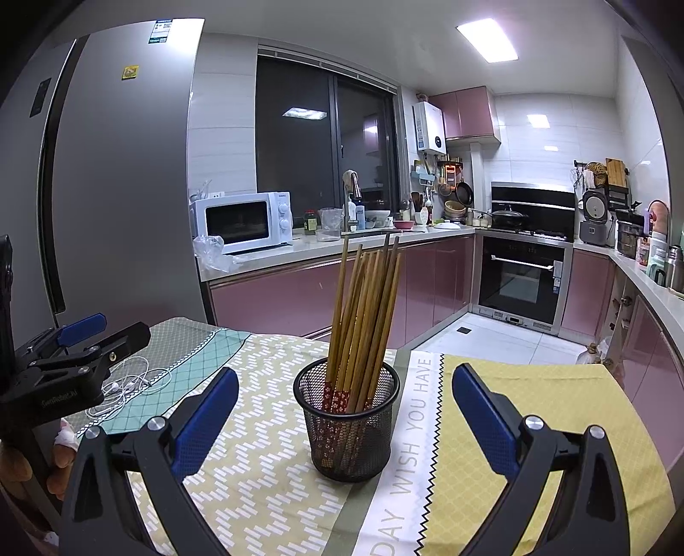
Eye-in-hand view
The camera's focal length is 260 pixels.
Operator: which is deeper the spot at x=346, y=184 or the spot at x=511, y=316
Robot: spot at x=511, y=316
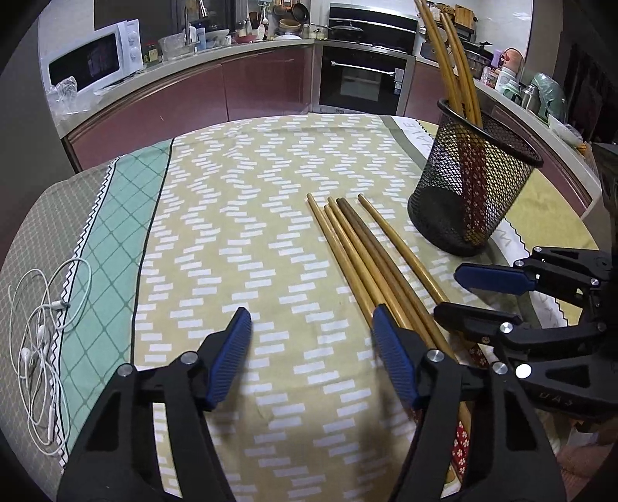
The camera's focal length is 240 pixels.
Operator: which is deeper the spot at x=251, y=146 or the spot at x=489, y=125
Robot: spot at x=251, y=146
